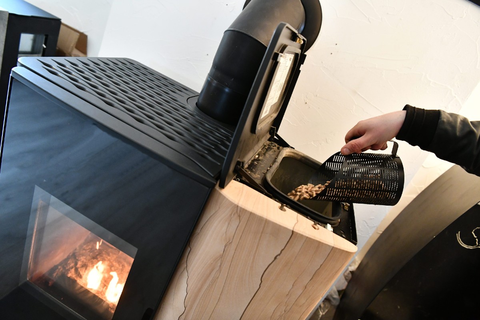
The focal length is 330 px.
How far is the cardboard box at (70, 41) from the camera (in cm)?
162.2
